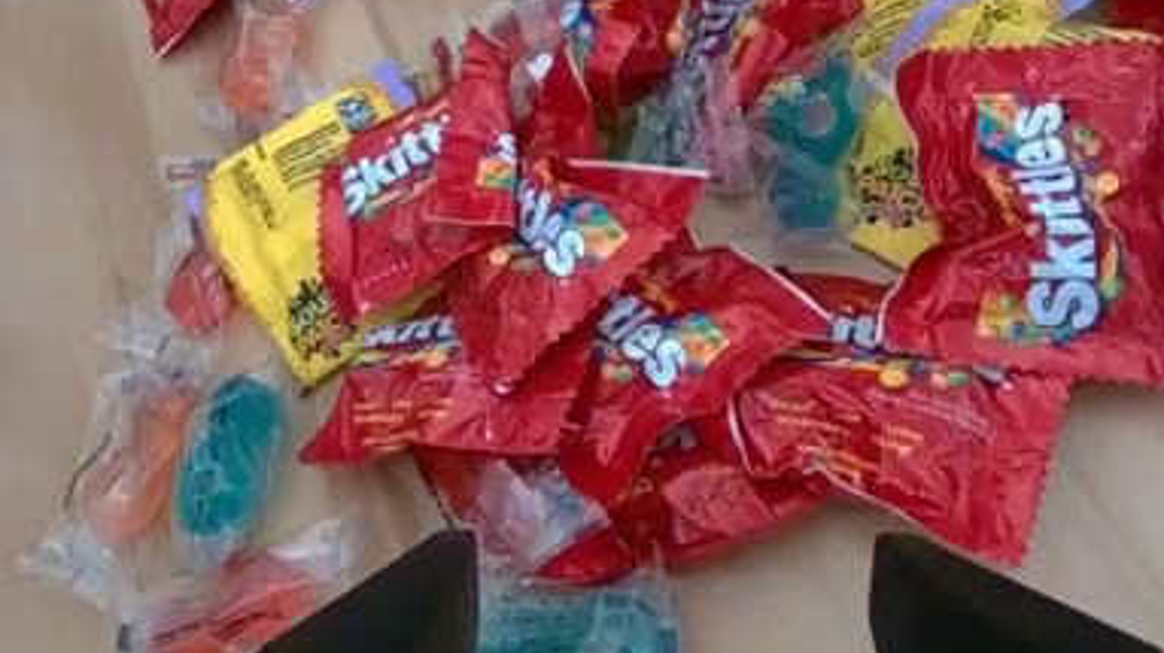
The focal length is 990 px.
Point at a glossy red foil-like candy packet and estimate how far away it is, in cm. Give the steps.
Position in the image: (925, 432)
Opposite edges: (777, 364), (1047, 465)
Apparent span = sqrt((1047 - 777)^2 + (465 - 364)^2) = 288 px
Real span: about 6.0 cm
Depth = focal length * real span / apparent span = 990 * 6.0 / 288 = 20.6 cm
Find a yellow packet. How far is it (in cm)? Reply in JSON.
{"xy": [262, 189], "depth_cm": 29.2}
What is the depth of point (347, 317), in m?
0.268
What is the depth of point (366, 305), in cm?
26.4
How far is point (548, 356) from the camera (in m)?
0.237
